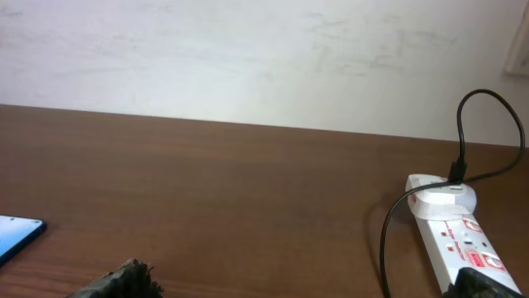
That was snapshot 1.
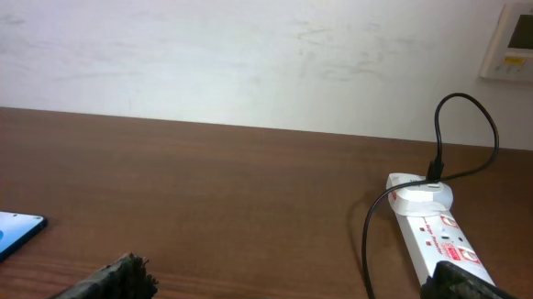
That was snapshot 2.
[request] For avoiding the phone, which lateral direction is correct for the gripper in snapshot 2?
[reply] right
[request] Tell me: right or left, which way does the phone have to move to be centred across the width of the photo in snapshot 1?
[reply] right
